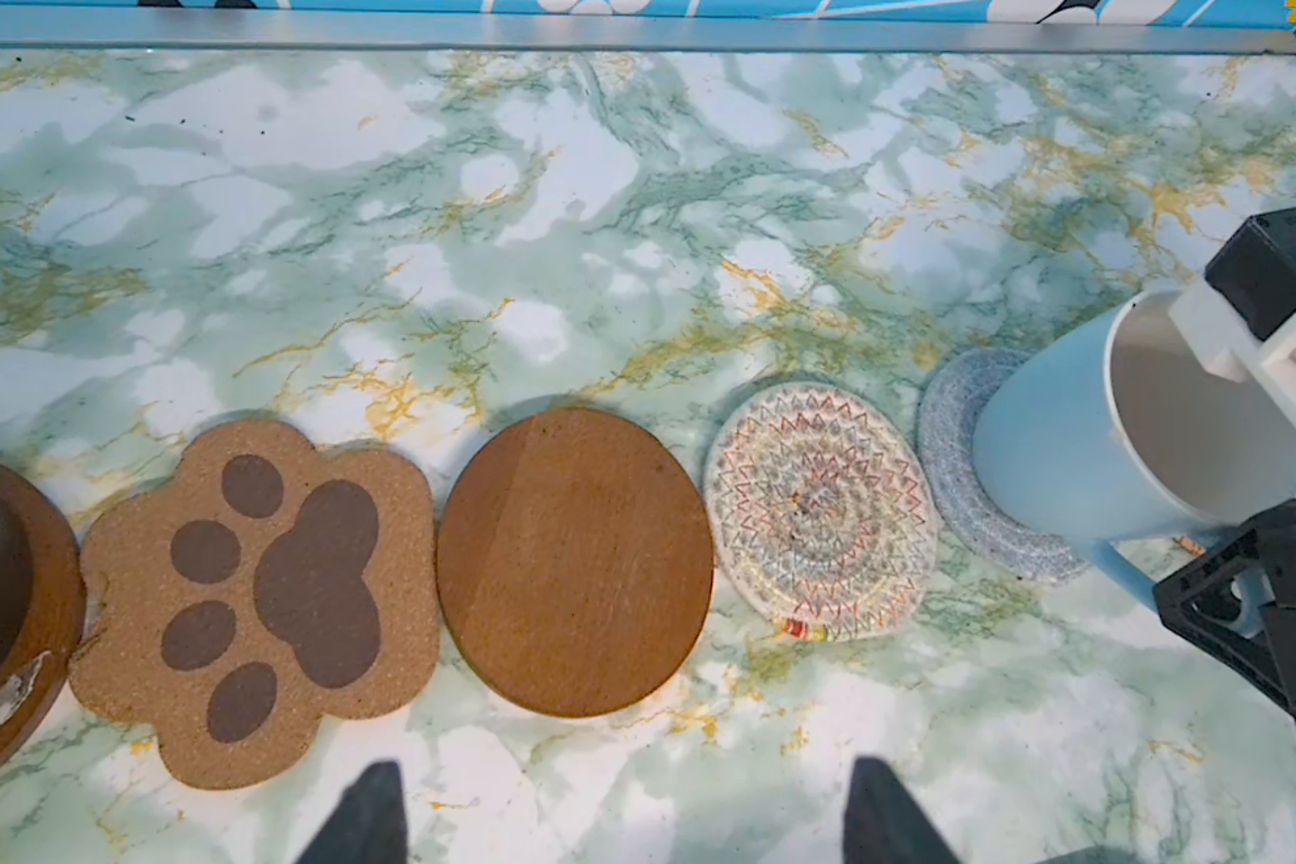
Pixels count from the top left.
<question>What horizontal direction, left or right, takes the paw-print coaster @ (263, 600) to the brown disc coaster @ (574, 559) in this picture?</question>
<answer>Right</answer>
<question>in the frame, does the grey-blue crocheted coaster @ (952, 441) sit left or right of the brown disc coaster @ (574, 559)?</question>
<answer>Right</answer>
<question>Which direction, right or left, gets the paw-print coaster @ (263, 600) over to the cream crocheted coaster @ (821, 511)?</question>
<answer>Right</answer>
